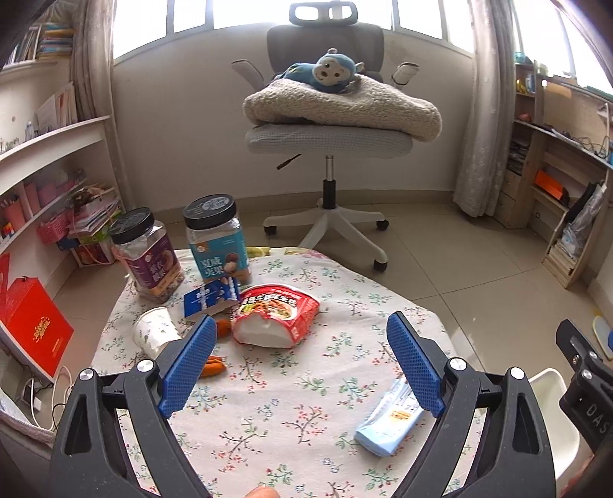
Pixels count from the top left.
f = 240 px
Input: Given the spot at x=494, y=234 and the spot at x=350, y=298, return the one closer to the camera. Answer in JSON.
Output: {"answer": "spot at x=350, y=298"}
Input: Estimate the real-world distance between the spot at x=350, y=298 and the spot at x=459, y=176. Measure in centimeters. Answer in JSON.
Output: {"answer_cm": 126.7}
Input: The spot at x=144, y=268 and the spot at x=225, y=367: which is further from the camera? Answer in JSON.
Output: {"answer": "spot at x=144, y=268"}
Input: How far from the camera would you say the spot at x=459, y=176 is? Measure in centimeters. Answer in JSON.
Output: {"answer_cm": 115.0}
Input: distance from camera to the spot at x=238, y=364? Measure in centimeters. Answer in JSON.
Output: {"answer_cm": 30.6}
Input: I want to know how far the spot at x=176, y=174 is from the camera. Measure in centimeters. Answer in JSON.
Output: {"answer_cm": 110.9}
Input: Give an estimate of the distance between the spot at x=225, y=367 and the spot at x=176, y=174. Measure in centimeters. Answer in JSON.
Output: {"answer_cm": 116.1}
